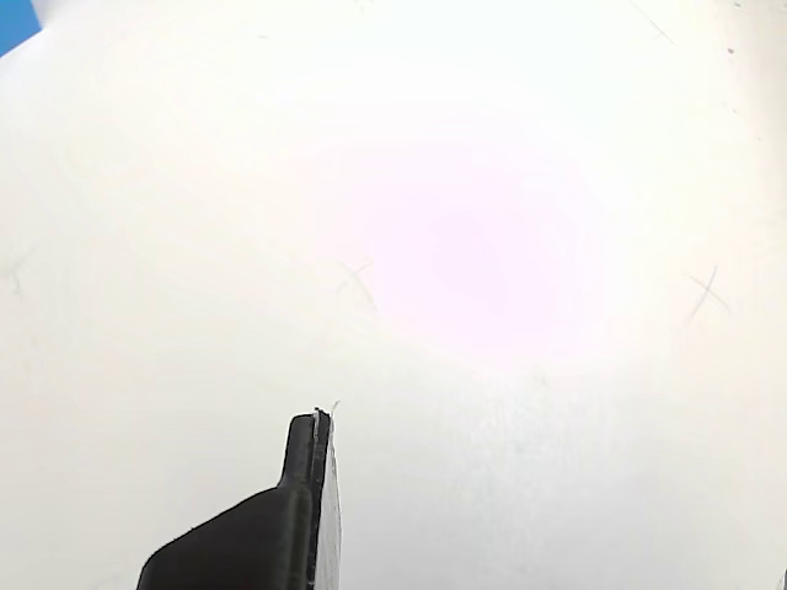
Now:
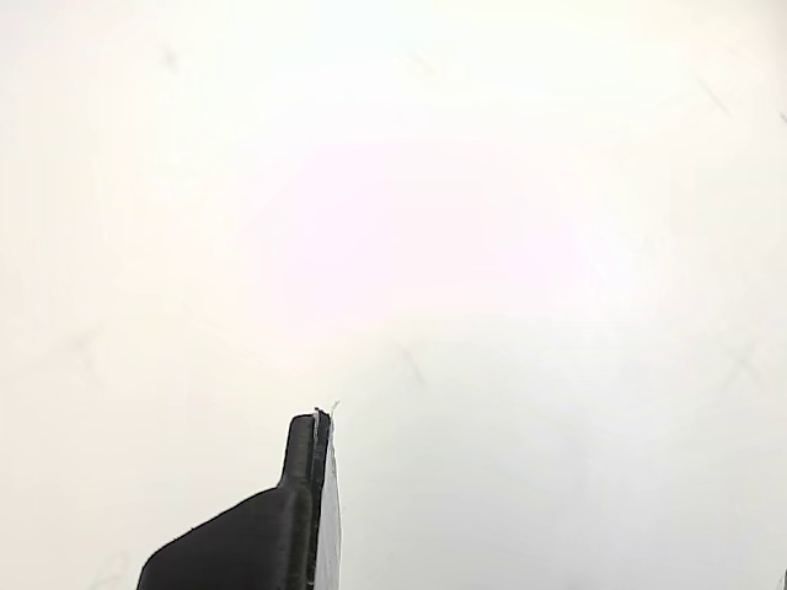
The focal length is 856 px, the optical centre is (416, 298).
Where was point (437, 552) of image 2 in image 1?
[371, 477]
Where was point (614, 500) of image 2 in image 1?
[560, 420]
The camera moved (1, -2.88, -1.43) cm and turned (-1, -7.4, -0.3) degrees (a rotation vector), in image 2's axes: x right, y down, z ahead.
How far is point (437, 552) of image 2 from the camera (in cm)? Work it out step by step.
In image 1: (371, 477)
Lens distortion: too large to triangulate
Estimated depth ≈ 22.4 cm
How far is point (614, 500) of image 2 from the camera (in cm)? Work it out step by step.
In image 1: (560, 420)
Lens distortion: too large to triangulate
Estimated depth ≈ 22.8 cm
